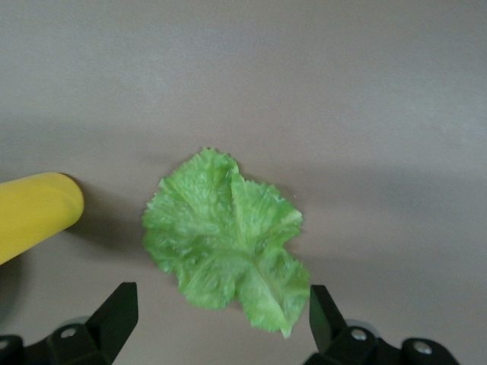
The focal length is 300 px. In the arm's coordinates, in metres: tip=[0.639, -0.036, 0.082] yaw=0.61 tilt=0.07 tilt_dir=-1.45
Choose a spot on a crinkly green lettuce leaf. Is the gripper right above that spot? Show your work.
Crinkly green lettuce leaf: at (228, 244)
Where the gripper would land: (233, 243)
Error right in the image ≈ -0.005 m
Error up in the image ≈ -0.002 m
Image right, in the arm's axes = (cos(yaw), sin(yaw)) = (cos(0.61), sin(0.61)) = (0.820, 0.573)
Image up, in the arm's axes = (-sin(yaw), cos(yaw)) = (-0.573, 0.820)
Move = error right · image right + error up · image up = -0.005 · (0.820, 0.573) + (-0.002) · (-0.573, 0.820) = (-0.003, -0.005) m
Goal = tip + move = (0.639, -0.036) + (-0.003, -0.005) = (0.636, -0.041) m
Distance to move = √((-0.003)² + (-0.005)²) = 0.006 m
Lined up (within 0.02 m)? 0.006 < 0.02, so yes
